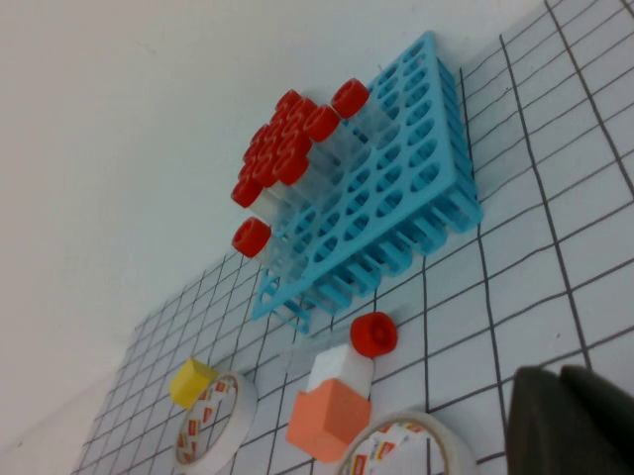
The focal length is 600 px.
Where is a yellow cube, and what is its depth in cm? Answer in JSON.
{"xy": [194, 376], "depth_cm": 54.8}
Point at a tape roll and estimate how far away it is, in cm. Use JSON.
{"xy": [205, 445], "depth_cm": 51.6}
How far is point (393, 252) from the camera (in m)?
0.430
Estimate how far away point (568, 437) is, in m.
0.085
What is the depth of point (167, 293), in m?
0.849
